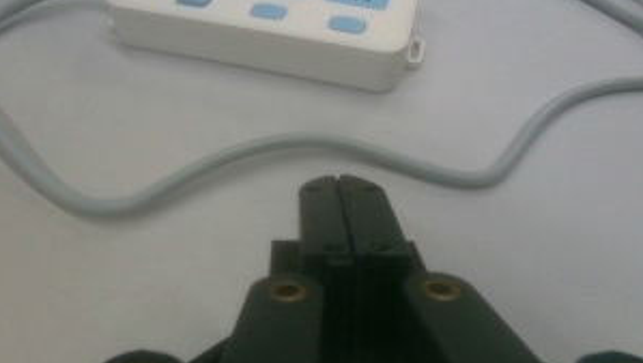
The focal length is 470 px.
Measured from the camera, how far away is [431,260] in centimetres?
19.8

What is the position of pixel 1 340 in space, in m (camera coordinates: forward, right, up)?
(0.170, -0.122, -0.061)

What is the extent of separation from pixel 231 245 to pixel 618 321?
0.513 feet

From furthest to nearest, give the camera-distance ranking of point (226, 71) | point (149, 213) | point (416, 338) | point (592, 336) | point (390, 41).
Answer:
point (226, 71), point (390, 41), point (149, 213), point (592, 336), point (416, 338)

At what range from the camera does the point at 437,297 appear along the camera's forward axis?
7.2 centimetres

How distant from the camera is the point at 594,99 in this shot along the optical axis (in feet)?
0.840

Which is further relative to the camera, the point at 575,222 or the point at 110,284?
the point at 575,222

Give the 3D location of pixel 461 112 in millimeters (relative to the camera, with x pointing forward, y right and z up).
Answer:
(247, 72, 36)

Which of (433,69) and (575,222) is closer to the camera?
(575,222)

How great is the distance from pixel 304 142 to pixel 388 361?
15.5cm

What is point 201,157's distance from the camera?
22.3 centimetres

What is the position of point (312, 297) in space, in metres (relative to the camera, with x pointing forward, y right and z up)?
(0.071, -0.001, -0.018)

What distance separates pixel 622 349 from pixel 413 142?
119mm

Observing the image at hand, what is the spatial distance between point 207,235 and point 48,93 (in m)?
0.129

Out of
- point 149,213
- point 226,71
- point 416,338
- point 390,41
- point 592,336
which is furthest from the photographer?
point 226,71

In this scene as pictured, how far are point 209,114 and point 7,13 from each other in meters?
0.151

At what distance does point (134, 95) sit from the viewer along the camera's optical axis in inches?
9.67

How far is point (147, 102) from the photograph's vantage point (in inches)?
9.58

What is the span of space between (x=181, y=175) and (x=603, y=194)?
0.194m

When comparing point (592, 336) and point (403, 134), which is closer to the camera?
point (592, 336)

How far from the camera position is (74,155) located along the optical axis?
22.1 centimetres

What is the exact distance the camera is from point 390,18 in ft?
0.799

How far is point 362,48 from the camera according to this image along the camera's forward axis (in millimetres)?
231
